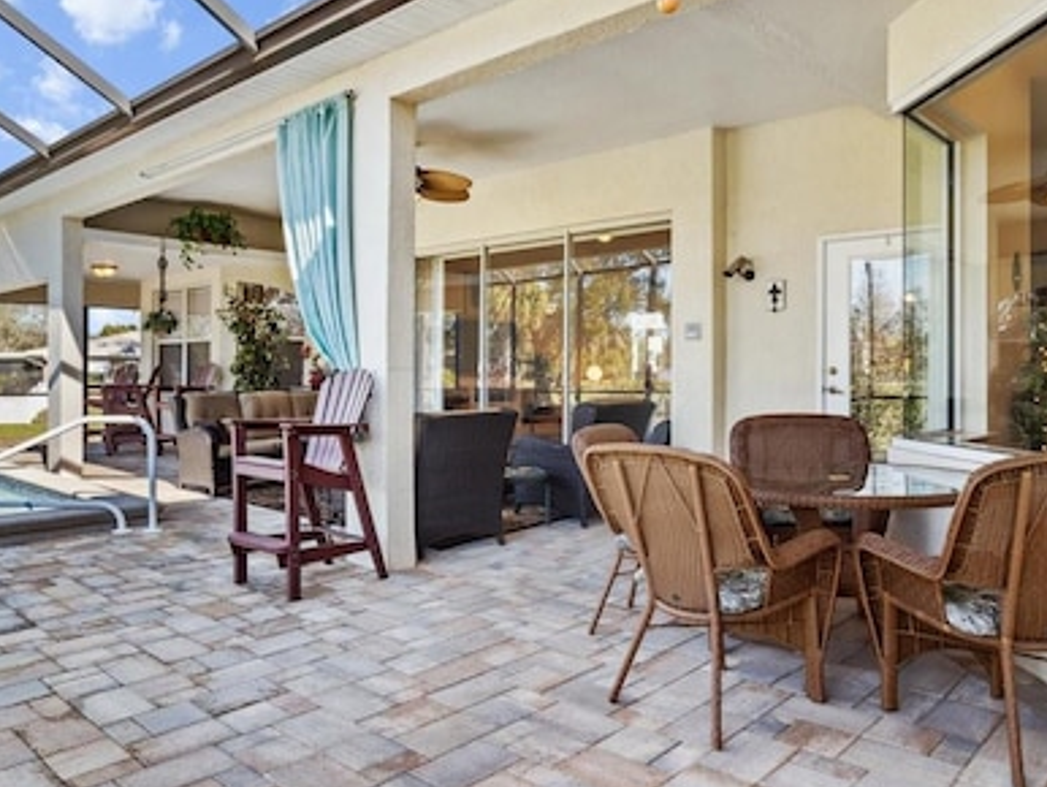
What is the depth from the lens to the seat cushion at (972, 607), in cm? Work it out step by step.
Edge pixels: (943, 610), (1000, 610)
Physical size across the line of sight ≈ 16.3 cm
Size in the image = 1000 - 943 = 57 px
Focal length ≈ 810 px
Distance from the camera = focal length · physical size / size in the image = 810 · 16.3 / 57 = 231.6 cm
